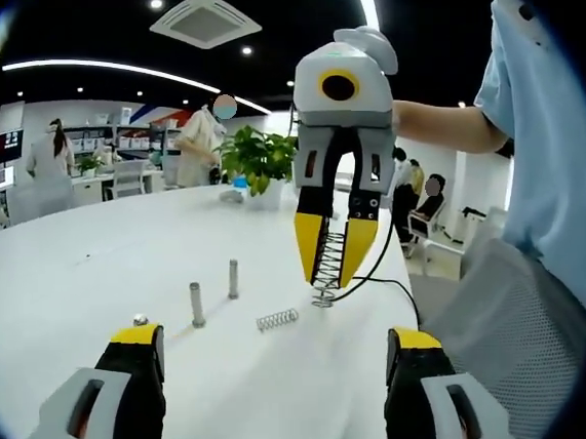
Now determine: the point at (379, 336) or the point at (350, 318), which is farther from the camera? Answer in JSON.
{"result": "point at (350, 318)"}
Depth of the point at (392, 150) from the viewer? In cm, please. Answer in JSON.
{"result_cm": 15.1}
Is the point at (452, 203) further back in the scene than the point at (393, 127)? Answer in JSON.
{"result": true}
